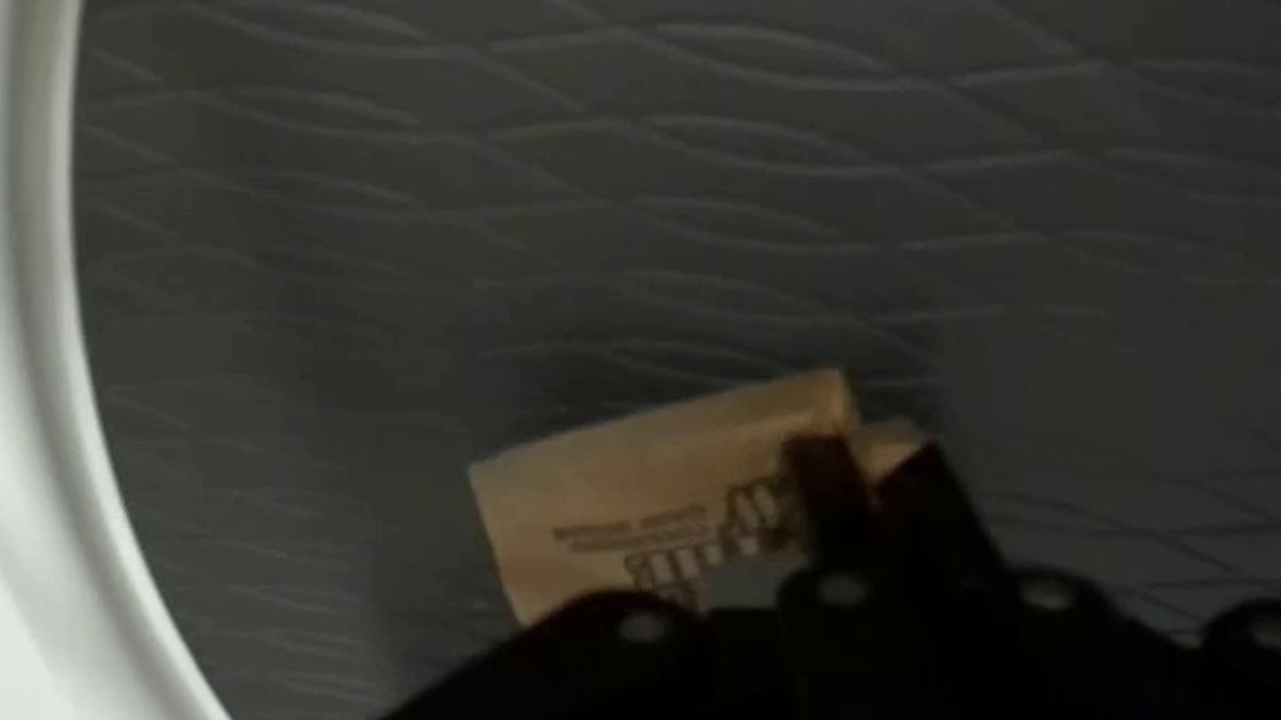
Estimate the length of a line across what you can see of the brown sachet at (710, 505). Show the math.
Actual span ≈ 5.2 cm
Opposite edges: (494, 562), (920, 450)
Span in pixels = √((920 - 494)² + (562 - 450)²) = 440 px
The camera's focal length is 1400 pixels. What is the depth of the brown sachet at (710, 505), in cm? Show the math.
Depth = focal length × actual span / span in pixels = 1400 × 5.2 / 440 = 16.5 cm
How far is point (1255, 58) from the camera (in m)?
0.13
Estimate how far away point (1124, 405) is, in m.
0.16
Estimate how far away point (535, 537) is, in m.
0.17
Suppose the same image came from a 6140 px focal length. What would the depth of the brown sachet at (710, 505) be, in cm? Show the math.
Depth = focal length × actual span / span in pixels = 6140 × 5.2 / 440 = 72.6 cm
